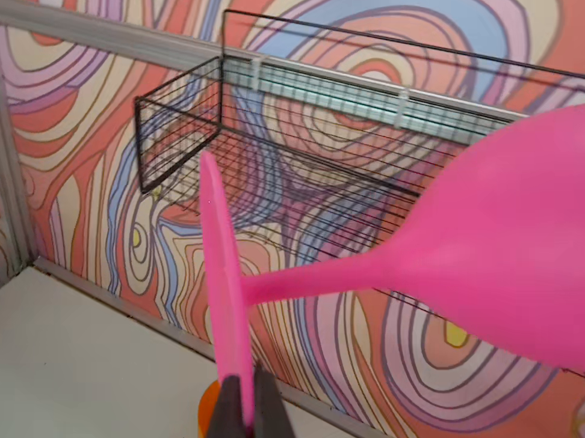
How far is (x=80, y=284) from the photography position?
74.9 centimetres

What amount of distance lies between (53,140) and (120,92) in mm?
180

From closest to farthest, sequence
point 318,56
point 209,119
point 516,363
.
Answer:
point 318,56, point 209,119, point 516,363

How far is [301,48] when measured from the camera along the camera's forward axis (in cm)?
43.3

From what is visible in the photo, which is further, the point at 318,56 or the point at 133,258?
the point at 133,258

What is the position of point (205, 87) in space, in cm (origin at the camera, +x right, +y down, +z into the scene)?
(-11.4, -15.9, 49.3)

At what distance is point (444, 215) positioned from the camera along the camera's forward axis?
119 millimetres

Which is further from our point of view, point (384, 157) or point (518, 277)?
point (384, 157)

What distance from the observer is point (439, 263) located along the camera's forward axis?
4.64 inches

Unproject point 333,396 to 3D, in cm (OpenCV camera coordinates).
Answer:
(5.6, 24.8, 66.6)

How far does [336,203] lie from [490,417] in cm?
32.4

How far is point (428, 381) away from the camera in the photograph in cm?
59.1

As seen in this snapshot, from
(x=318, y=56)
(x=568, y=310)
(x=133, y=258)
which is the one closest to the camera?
(x=568, y=310)

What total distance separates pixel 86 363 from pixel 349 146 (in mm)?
503

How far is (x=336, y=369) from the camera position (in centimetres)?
63.9

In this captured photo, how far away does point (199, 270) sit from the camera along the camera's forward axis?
64.8 centimetres

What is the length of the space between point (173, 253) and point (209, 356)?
16.8 centimetres

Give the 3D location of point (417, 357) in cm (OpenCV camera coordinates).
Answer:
(15.7, 16.5, 58.0)

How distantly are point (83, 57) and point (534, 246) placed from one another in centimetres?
59.4

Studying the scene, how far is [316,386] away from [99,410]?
321mm

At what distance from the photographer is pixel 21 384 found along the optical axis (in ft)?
1.897

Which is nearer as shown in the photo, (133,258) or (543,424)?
(543,424)

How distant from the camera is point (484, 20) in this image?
1.223 ft
